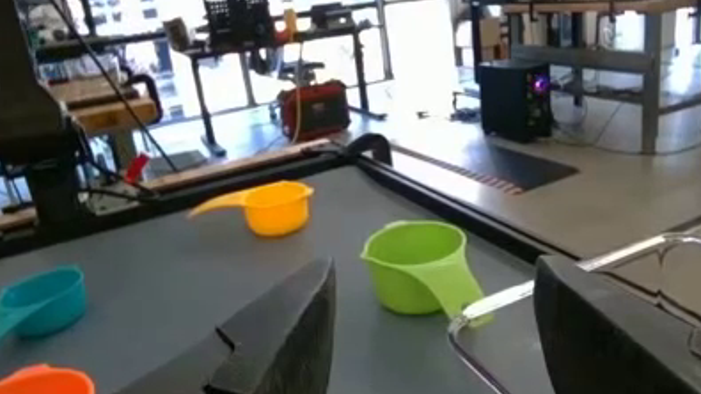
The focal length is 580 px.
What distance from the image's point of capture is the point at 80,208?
705mm

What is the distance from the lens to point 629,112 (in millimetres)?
4194

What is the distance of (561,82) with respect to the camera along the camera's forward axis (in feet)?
13.44

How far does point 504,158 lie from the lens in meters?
3.67

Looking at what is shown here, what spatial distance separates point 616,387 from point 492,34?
15.874 feet

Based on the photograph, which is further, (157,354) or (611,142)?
(611,142)

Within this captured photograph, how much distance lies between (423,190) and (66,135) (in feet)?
1.34

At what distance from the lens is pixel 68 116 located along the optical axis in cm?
68.3

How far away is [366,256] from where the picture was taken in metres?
0.44

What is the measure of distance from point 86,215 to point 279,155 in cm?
26.6

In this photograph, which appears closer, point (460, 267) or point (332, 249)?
point (460, 267)

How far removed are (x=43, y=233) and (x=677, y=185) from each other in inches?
119.11

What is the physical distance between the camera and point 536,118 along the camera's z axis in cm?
398.7

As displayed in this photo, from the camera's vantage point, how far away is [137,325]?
0.47 metres

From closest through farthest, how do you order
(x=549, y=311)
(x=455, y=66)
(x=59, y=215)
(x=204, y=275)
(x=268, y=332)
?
(x=268, y=332) → (x=549, y=311) → (x=204, y=275) → (x=59, y=215) → (x=455, y=66)

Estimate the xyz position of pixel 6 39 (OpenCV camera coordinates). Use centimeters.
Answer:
(-35.3, -16.2, 62.2)

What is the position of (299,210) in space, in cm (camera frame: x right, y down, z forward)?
(-5.3, 1.4, 61.8)

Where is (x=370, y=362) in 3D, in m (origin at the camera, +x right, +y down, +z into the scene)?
(0.014, 0.111, 0.390)

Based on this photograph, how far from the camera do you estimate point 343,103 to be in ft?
15.11

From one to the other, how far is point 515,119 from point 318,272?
13.572 ft

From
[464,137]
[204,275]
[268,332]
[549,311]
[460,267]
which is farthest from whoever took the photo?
[464,137]

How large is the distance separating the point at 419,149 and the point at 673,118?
1827 millimetres

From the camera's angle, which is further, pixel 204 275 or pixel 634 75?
pixel 634 75
